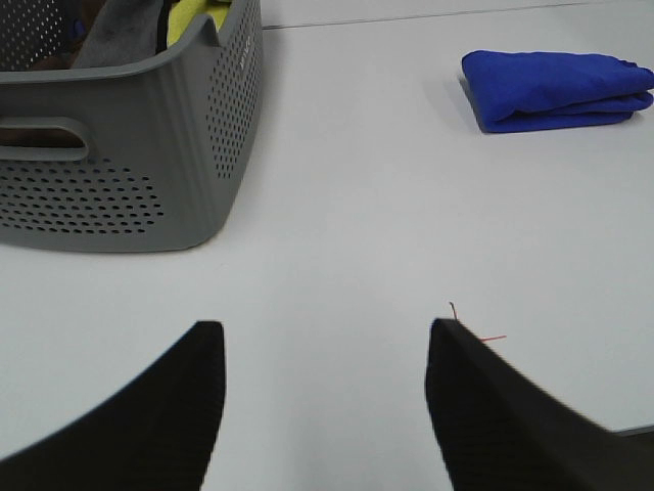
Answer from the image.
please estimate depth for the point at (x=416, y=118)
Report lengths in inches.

22.5 in

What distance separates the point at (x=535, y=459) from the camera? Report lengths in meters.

0.067 m

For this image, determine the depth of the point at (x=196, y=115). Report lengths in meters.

0.369 m

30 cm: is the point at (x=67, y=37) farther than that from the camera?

yes

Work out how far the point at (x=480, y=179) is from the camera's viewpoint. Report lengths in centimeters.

50.8 cm

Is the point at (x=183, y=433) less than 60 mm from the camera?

no

